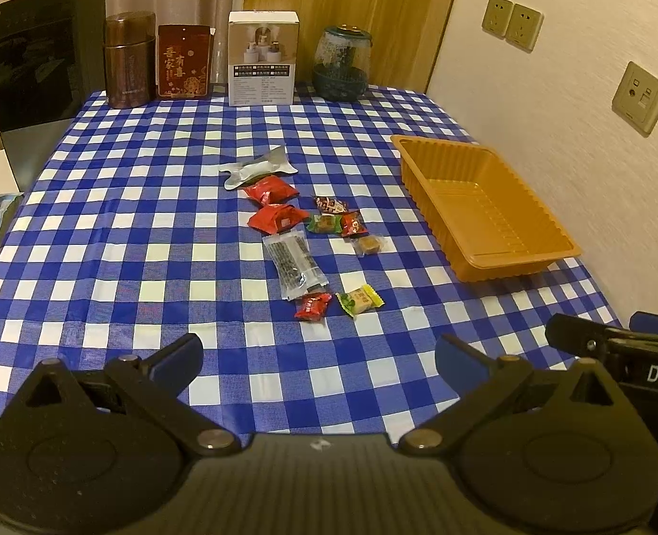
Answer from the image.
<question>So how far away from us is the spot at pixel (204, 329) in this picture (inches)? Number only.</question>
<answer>12.7</answer>
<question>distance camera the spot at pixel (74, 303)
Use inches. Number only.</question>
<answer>11.8</answer>
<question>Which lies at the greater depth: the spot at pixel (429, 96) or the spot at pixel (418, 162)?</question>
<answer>spot at pixel (429, 96)</answer>
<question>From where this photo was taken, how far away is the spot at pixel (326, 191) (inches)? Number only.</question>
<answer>19.6</answer>
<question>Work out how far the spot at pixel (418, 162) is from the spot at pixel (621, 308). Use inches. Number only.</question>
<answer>16.4</answer>
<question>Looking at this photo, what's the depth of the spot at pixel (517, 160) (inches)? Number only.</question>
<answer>24.2</answer>
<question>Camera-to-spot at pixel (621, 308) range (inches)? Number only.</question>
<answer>16.4</answer>
